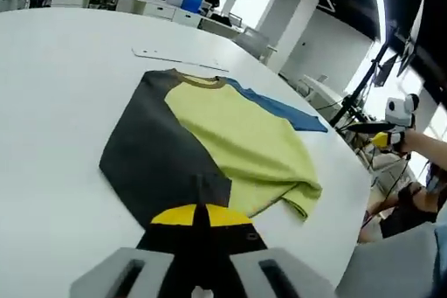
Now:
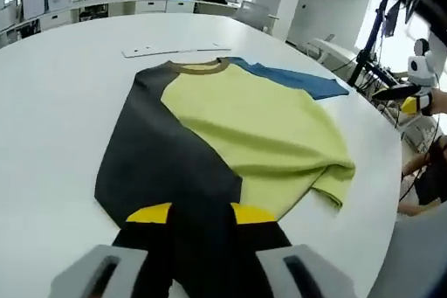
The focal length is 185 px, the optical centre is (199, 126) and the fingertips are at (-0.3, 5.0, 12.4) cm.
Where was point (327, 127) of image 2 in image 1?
[303, 152]
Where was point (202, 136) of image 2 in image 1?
[198, 137]
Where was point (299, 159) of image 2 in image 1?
[275, 172]
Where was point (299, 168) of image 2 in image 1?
[274, 179]
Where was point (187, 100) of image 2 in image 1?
[187, 105]
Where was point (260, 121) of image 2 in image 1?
[246, 136]
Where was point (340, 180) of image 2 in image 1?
[307, 197]
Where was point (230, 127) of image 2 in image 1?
[220, 135]
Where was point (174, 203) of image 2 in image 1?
[170, 193]
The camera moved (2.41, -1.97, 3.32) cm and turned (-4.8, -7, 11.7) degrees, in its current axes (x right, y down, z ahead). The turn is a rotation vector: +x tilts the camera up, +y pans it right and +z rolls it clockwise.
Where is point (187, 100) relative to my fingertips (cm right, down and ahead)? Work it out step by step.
Same point in image 1: (187, 105)
Lens distortion: small
Without the rotation = (187, 105) rotated by (4.8, 7, -11.7) degrees = (204, 90)
Disparity in x = 204 - 187 = 17 px
Pixels from centre = 204 - 199 = 5 px
Depth = (focal length × move right - pixels from centre × move ahead) / disparity = (185 × 2.41 - 5 × 3.32) / 17 = (445.85 - 16.6) / 17 = 429.25 / 17 = 25.2 cm
Right of the camera ≈ -1.7 cm
Down from the camera ≈ -3.7 cm
Offset = (right, down, depth) - fingertips = (-1.7, -3.7, 25.2) - (-0.3, 5.0, 12.4) = (-1.4, -8.7, 12.8) cm
Between the fingers? no
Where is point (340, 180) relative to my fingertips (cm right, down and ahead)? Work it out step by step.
Same point in image 1: (307, 197)
Lens distortion: too large to triangulate
Depth by eye ≈ 17.9 cm
Right of the camera ≈ 18.2 cm
Down from the camera ≈ 6.9 cm
Offset = (right, down, depth) - fingertips = (18.2, 6.9, 17.9) - (-0.3, 5.0, 12.4) = (18.5, 1.9, 5.5) cm
Between the fingers? no
